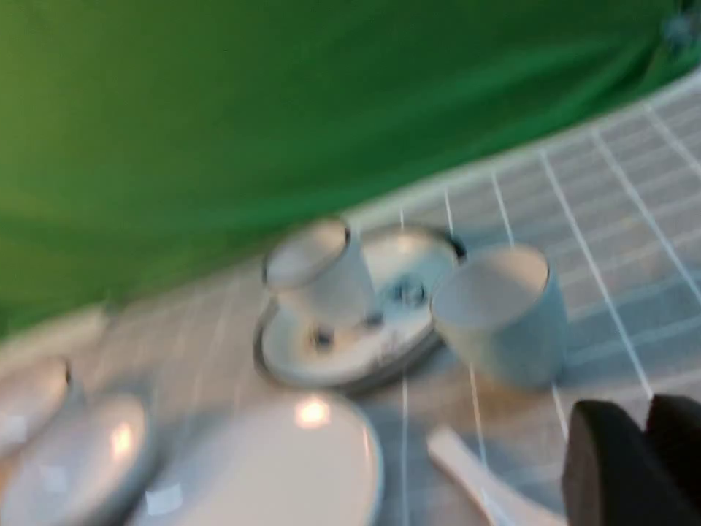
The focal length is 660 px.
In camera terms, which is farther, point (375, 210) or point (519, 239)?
point (375, 210)

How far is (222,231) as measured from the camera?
751 mm

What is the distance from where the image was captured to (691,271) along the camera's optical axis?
16.14 inches

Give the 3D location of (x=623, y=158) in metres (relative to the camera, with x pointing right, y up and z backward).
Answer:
(0.230, 0.088, -0.550)

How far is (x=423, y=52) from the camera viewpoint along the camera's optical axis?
61.5cm

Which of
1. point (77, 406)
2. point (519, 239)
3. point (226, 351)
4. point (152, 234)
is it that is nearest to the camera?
point (519, 239)

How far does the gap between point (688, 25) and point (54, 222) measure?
68.4 centimetres

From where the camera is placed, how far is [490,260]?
1.307ft

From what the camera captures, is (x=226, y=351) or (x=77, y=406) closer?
(x=77, y=406)

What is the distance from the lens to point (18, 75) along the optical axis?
0.679 metres

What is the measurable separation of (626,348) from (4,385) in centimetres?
73.0

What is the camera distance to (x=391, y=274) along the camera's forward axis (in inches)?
22.49

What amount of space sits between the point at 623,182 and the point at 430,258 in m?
0.166

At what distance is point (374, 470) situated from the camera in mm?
388

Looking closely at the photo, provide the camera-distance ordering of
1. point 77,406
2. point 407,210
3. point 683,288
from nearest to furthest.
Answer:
1. point 683,288
2. point 77,406
3. point 407,210

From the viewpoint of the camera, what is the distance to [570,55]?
0.597 meters

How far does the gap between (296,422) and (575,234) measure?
0.825 feet

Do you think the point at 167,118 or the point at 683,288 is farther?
the point at 167,118

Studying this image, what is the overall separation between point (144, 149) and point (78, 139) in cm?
6.8

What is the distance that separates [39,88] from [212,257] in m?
0.242

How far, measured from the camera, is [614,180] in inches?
20.94

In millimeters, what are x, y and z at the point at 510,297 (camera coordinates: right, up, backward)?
(95, -21, -386)

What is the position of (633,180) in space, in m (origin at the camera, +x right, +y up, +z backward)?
(0.225, 0.066, -0.519)
